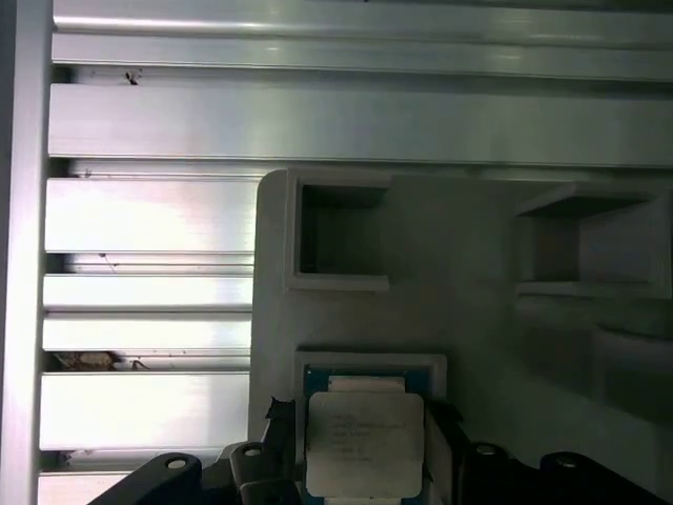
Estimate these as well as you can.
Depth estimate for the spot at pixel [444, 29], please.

Roughly 18.2 cm from the viewpoint.

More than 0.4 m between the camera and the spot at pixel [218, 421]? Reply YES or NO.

NO.

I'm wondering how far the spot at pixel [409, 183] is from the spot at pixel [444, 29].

About 7.3 cm apart.

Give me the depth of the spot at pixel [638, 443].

It's about 17.2 cm away.

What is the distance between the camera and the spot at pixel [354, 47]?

It's roughly 17.9 cm from the lens.

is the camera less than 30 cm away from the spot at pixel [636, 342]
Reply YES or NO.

YES.

